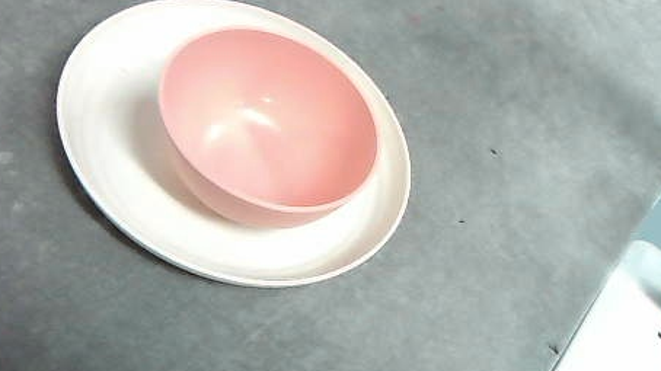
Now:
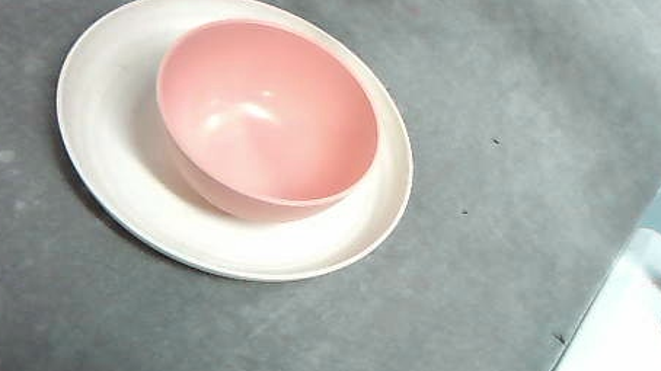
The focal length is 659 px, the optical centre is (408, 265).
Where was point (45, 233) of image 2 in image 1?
[42, 235]
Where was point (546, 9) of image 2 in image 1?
[546, 21]
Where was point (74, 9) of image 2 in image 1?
[76, 12]
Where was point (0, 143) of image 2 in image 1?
[0, 144]
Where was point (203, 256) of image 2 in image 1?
[199, 261]
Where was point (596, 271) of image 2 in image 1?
[591, 282]
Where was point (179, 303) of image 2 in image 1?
[175, 307]
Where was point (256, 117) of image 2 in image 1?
[256, 122]
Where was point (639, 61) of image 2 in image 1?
[637, 75]
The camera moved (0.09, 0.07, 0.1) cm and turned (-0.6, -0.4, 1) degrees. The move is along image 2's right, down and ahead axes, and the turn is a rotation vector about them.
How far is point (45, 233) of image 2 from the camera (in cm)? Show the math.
Match in image 1: (42, 235)
Lens distortion: small
With the camera's turn undone = (42, 235) rotated by (0.6, 0.4, -1) degrees = (47, 235)
Parallax in x = 47 - 45 = 2 px, too small to triangulate
Depth by eye ≈ 32.8 cm
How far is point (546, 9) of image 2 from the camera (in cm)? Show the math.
Match in image 1: (546, 21)
Lens distortion: small
With the camera's turn undone = (546, 21) rotated by (0.6, 0.4, -1) degrees = (547, 10)
Parallax in x = 547 - 546 = 1 px, too small to triangulate
Depth by eye ≈ 62.7 cm
